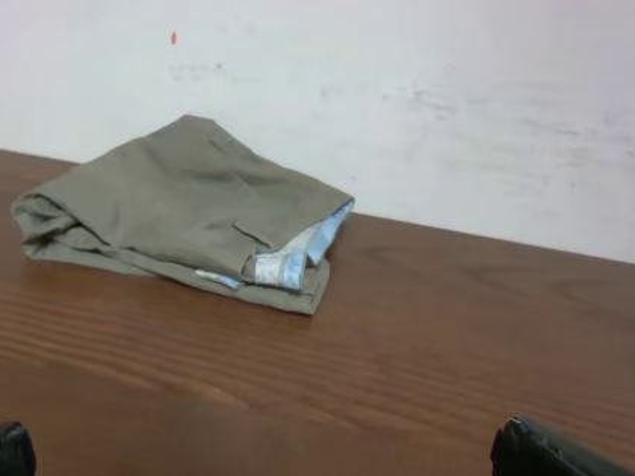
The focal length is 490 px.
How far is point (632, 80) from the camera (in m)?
0.499
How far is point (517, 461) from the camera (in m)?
0.088
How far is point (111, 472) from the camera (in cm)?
26.8
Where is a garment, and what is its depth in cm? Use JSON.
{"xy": [179, 209], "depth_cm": 48.3}
